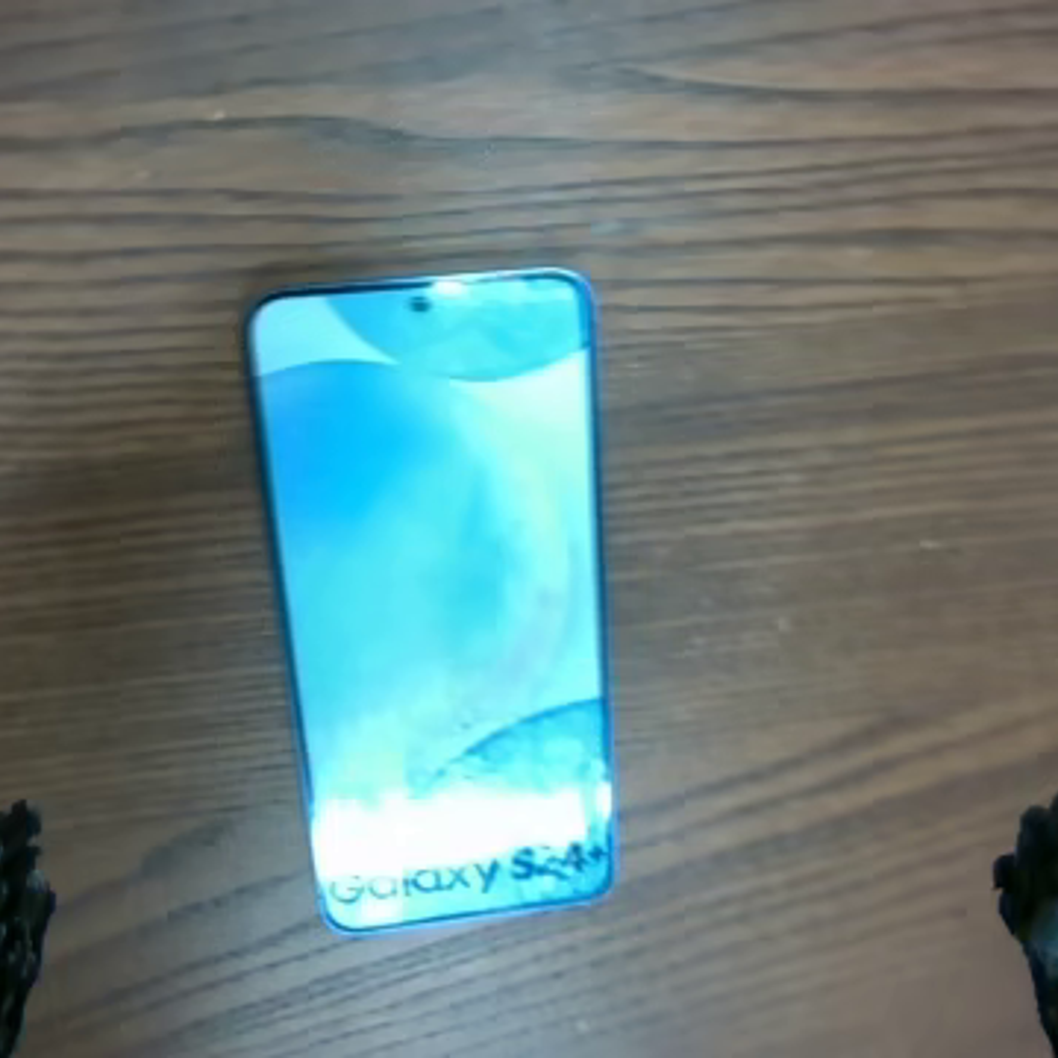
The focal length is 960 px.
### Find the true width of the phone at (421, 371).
about 0.073 m

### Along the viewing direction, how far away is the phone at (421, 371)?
about 0.206 m

